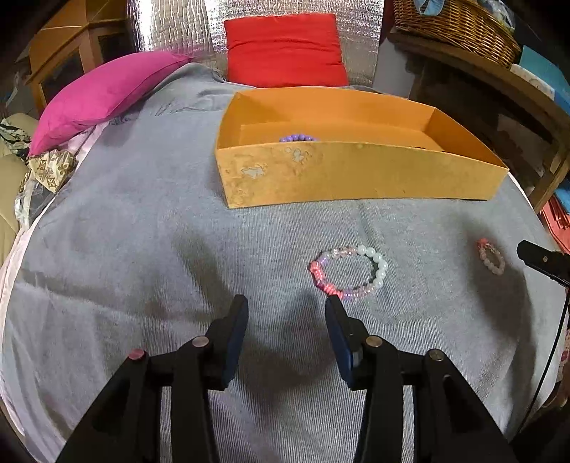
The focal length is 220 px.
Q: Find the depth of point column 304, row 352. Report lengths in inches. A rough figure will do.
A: 5 in
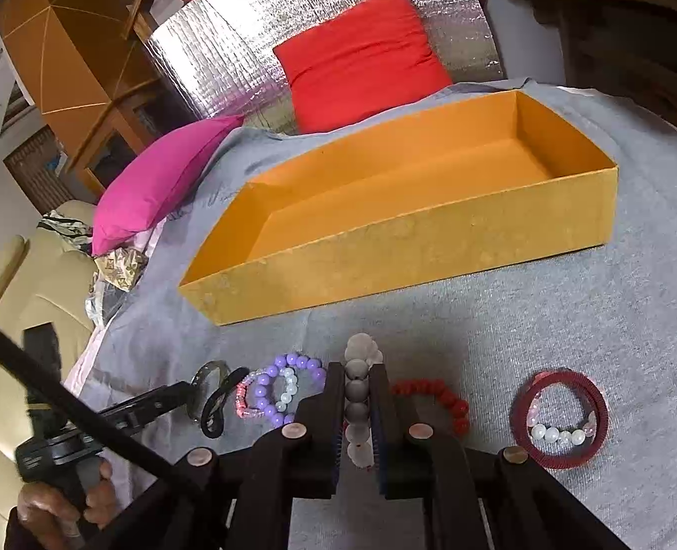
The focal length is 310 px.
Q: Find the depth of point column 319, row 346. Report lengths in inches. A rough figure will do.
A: 9 in
